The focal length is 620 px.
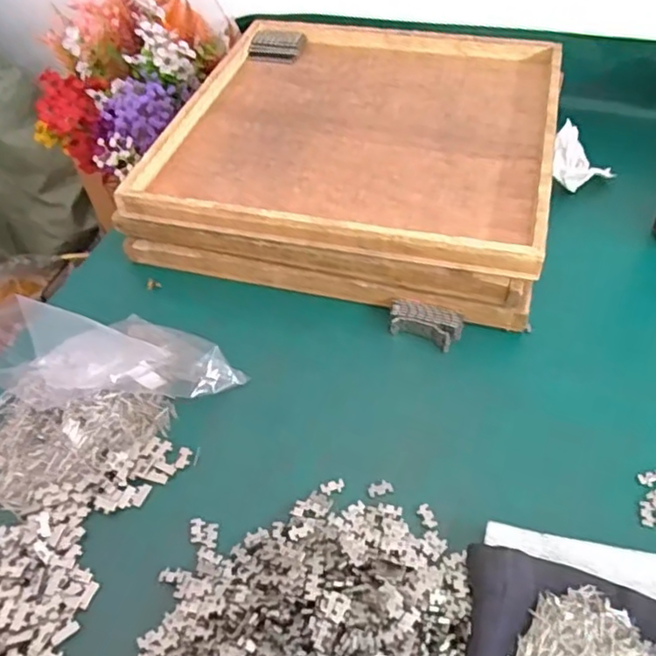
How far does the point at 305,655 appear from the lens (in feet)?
1.235

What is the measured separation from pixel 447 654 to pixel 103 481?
0.900ft

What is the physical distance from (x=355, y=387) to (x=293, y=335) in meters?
0.082

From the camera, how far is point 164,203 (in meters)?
0.584

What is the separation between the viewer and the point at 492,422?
0.519 metres

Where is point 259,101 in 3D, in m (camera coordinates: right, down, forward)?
(-0.079, -0.262, 0.719)

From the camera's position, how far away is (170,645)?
0.394 m

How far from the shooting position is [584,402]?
0.520 meters

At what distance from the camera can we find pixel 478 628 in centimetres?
38.9

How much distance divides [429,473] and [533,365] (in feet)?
0.464

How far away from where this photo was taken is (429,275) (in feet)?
1.801

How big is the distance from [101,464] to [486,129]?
503 mm

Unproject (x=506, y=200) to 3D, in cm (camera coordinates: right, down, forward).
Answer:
(16.8, -12.0, 58.6)

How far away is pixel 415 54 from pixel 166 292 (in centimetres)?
44.0

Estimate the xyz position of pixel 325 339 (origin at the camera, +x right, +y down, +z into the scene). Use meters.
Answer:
(-0.002, 0.011, 0.573)

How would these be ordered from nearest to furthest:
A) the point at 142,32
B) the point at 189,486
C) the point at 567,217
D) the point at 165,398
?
the point at 189,486 → the point at 165,398 → the point at 567,217 → the point at 142,32

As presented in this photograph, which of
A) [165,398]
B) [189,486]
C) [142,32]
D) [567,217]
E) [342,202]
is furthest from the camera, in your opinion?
[142,32]

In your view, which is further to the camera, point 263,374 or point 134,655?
point 263,374

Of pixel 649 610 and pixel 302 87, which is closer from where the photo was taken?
pixel 649 610

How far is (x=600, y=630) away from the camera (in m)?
0.380

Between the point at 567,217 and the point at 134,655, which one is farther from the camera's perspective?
the point at 567,217

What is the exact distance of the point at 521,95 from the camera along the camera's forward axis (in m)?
0.698

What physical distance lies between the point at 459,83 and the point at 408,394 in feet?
1.336
